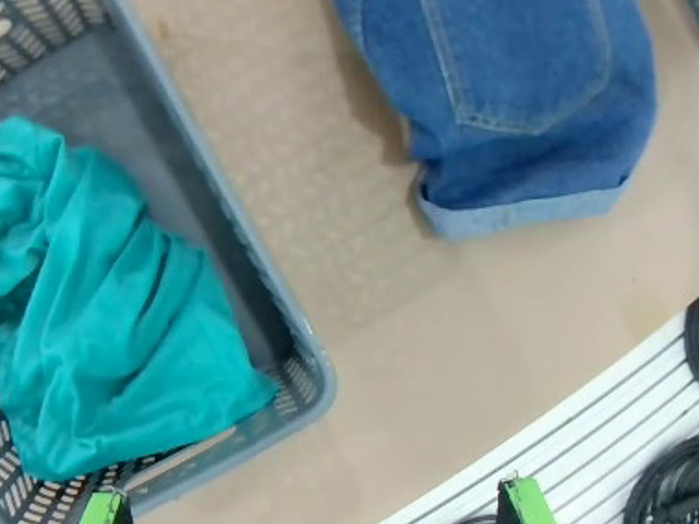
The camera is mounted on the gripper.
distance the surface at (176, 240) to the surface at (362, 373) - 17.1 centimeters
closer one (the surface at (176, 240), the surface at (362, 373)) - The surface at (176, 240)
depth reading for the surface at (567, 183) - 46.3 centimeters
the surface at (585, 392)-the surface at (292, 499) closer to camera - The surface at (292, 499)
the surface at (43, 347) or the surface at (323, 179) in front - The surface at (43, 347)
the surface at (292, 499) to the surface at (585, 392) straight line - 35.3 centimeters
